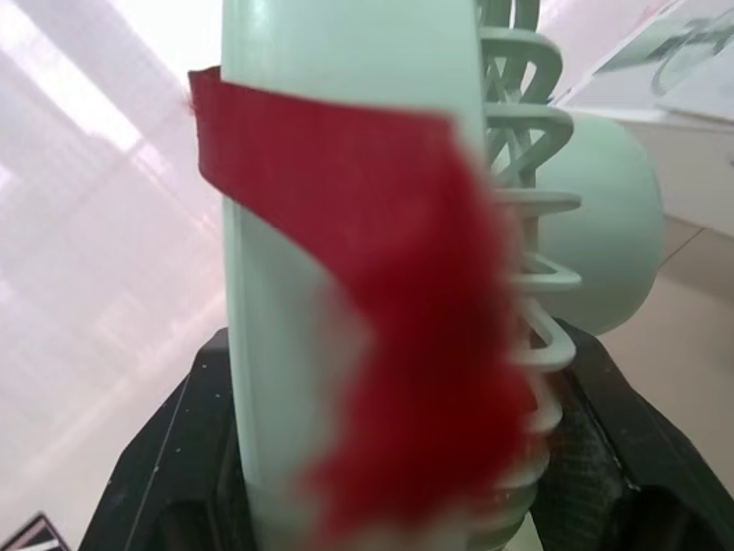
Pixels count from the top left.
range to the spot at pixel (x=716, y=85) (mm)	292
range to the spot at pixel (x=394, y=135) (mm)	61
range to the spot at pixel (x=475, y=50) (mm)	62
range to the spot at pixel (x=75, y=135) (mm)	702
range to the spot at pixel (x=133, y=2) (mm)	678
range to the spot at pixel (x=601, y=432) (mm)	64
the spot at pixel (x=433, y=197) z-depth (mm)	63
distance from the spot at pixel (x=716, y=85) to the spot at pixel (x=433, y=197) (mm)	305
